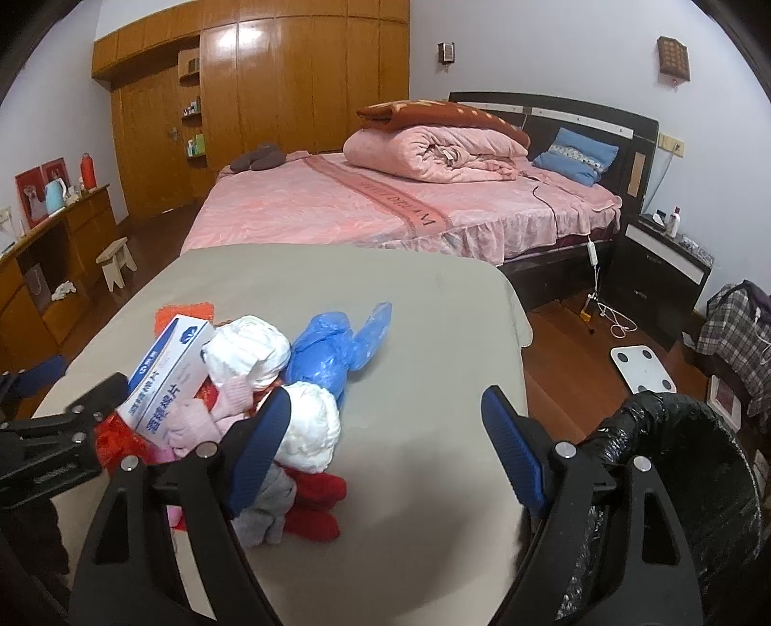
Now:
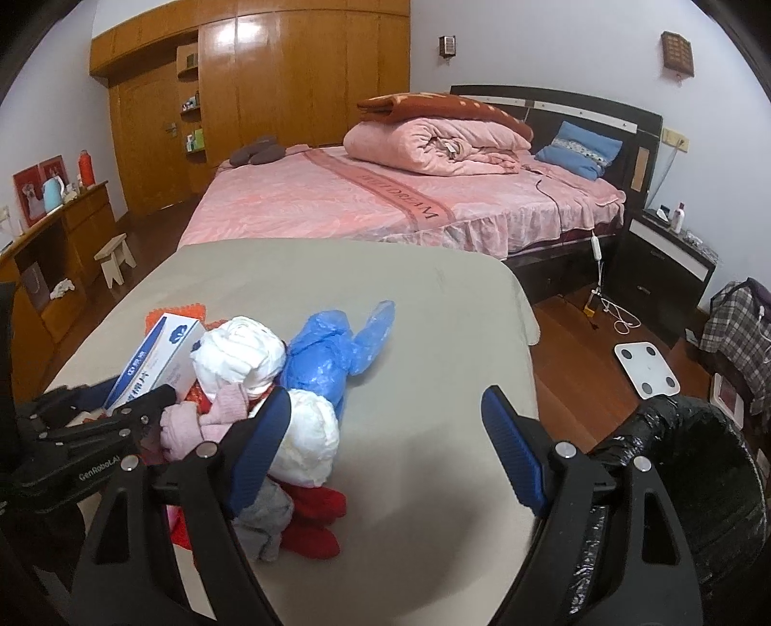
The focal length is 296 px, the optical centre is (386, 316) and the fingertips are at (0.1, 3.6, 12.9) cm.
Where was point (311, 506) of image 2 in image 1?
[313, 489]
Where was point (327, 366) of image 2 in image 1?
[330, 361]
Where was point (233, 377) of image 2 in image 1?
[241, 369]
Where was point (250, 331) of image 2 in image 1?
[258, 328]
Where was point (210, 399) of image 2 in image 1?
[219, 389]
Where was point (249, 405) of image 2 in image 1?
[255, 397]
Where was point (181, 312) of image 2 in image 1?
[191, 310]
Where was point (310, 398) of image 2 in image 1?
[314, 390]
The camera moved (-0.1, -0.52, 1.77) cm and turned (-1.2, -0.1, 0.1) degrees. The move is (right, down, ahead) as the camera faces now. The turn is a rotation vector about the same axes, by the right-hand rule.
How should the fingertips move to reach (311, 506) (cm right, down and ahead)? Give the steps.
Match in image 1: (313, 489)
Lens distortion: too large to triangulate
Depth ≈ 13.8 cm
Right of the camera ≈ -4.3 cm
Down from the camera ≈ 10.8 cm
From the fingertips = (right, down, depth) − fingertips = (-4.3, 10.8, 13.8) − (0.1, 3.6, 12.9) = (-4.4, 7.2, 0.9) cm
Would closing now pinch that exact spot? no
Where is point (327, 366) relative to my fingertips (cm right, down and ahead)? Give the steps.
Match in image 1: (330, 361)
Lens distortion: small
Without the rotation = (330, 361) rotated by (1.2, 0.1, -0.1) degrees = (331, 355)
Disparity in y = 355 − 366 = -11 px
Pixels from centre = 355 − 316 = 39 px
Depth = (focal length × move down − pixels from centre × move ahead) ÷ disparity = (296 × (-0.52) − 39 × 1.77) ÷ (-11) = (-153.92 − 69.03) ÷ (-11) = -222.95 ÷ (-11) = 20.3 cm
Right of the camera = (x − centre x) × depth ÷ focal length = (327 − 386) × 20.3 ÷ 296 = -4.0 cm
Down from the camera = (y − centre y) × depth ÷ focal length = (366 − 316) × 20.3 ÷ 296 = 3.4 cm
From the fingertips = (right, down, depth) − fingertips = (-4.0, 3.4, 20.3) − (0.1, 3.6, 12.9) = (-4.1, -0.2, 7.4) cm
Would closing now pinch that exact spot? no
